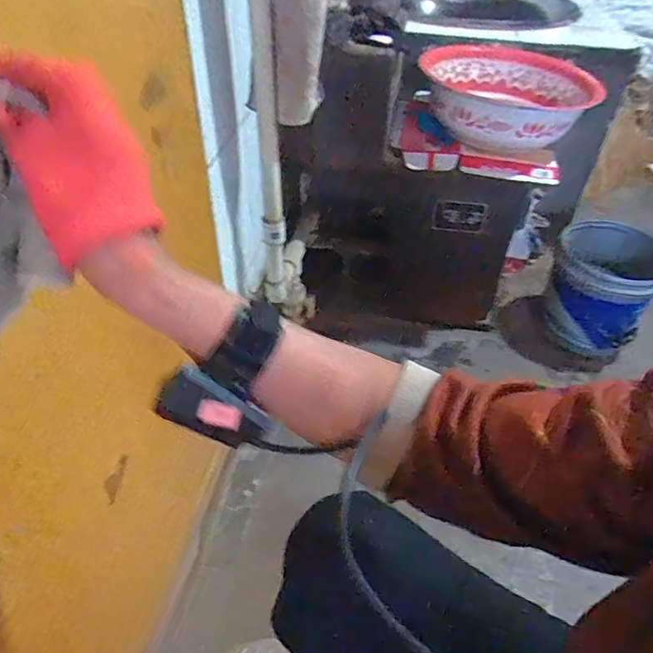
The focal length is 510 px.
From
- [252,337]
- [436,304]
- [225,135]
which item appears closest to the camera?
[252,337]

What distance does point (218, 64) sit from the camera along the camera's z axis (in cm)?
78.2

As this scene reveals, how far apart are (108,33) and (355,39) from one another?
1.804 ft

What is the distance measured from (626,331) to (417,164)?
0.68 m

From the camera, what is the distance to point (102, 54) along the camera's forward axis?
598 mm

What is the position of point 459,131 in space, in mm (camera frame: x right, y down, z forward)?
(283, -416, 1094)

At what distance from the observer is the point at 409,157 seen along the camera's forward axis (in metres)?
1.12

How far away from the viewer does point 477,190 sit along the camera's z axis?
1131 mm

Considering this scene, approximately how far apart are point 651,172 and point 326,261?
150.7 centimetres

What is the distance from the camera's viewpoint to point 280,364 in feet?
1.14

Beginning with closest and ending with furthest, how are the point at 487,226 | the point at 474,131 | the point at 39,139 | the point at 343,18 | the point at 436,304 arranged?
the point at 39,139, the point at 343,18, the point at 474,131, the point at 487,226, the point at 436,304

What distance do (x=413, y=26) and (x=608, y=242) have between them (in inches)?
29.53

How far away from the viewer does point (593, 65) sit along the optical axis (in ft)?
4.39

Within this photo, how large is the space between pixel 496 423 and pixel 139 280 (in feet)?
0.79

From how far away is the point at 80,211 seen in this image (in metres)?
0.29

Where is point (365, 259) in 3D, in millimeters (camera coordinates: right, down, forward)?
(112, -189, 1456)

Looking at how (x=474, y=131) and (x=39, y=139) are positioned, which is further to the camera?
(x=474, y=131)

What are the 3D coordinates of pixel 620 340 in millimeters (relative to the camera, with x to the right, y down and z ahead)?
(749, 37, 1294)

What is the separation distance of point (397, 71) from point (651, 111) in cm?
191.6

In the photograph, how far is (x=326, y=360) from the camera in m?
0.34

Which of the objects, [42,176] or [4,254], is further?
[4,254]

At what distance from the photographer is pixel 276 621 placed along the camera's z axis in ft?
2.12

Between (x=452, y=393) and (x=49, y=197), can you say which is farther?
(x=452, y=393)
